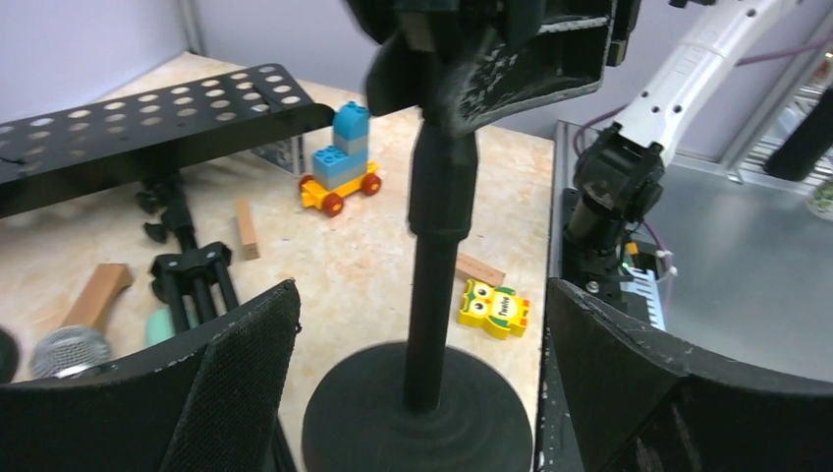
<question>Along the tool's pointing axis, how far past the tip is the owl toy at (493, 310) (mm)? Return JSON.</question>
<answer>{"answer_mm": 141}</answer>
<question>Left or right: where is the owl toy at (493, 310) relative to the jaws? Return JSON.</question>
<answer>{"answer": "right"}</answer>
